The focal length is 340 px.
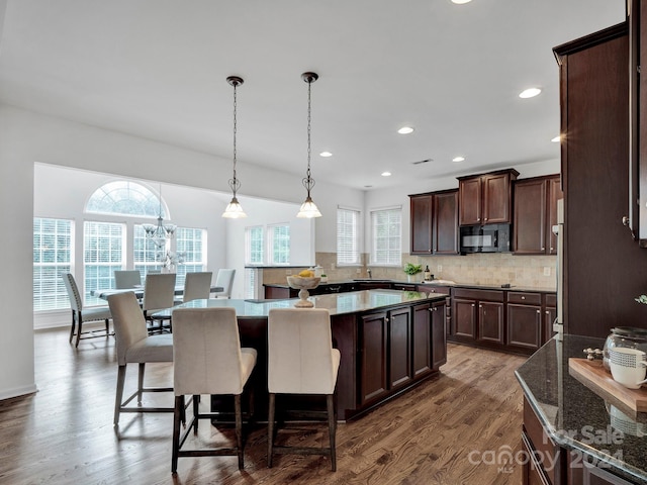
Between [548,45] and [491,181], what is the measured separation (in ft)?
10.2

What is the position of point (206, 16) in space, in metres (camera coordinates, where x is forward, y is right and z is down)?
(2.03, -0.69, -1.33)

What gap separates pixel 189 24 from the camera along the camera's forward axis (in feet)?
6.89

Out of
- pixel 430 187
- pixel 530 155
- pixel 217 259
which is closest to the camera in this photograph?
pixel 530 155

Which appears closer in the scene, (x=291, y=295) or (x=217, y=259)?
(x=291, y=295)

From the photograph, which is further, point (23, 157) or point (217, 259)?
point (217, 259)

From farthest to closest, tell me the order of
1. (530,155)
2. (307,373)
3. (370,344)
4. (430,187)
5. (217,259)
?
(217,259) → (430,187) → (530,155) → (370,344) → (307,373)

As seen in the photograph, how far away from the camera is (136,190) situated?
752 cm

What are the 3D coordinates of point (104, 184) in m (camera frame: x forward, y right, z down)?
(7.06, -4.49, -1.19)

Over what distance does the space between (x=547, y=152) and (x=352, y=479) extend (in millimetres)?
4712

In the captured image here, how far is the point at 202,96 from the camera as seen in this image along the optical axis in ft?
10.0

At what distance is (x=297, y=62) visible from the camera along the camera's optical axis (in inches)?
98.8

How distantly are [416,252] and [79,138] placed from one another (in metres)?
5.14

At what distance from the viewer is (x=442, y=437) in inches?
103

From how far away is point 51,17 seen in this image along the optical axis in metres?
2.05

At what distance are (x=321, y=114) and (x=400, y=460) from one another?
3.02 metres

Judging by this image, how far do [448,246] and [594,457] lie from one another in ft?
17.3

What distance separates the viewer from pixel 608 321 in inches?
65.2

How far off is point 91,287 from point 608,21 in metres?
8.30

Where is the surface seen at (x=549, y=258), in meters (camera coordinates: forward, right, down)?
(5.01, 3.29, 0.23)

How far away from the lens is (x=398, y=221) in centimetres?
690

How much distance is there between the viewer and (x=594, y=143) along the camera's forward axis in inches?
64.9

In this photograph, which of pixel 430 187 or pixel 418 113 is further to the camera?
pixel 430 187
